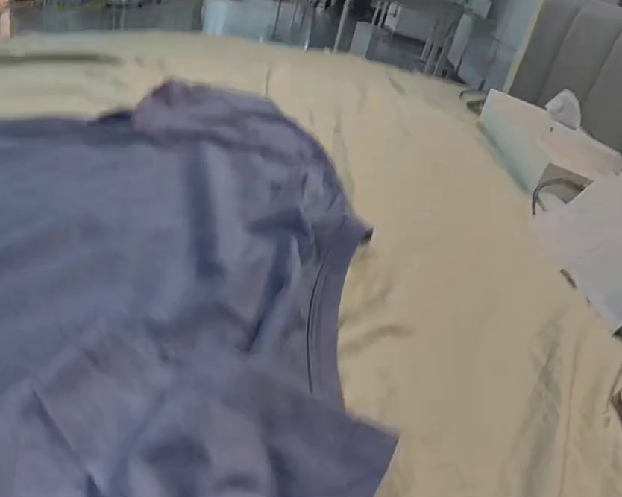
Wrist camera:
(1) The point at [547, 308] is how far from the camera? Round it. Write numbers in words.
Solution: thirty-four centimetres
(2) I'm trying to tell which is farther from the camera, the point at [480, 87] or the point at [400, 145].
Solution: the point at [480, 87]
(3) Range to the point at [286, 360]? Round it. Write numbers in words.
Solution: twenty-three centimetres
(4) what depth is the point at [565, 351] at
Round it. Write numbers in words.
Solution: thirty centimetres
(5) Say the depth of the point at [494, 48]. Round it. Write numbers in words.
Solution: three hundred twenty-seven centimetres
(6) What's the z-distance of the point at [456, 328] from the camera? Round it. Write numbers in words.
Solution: twenty-nine centimetres
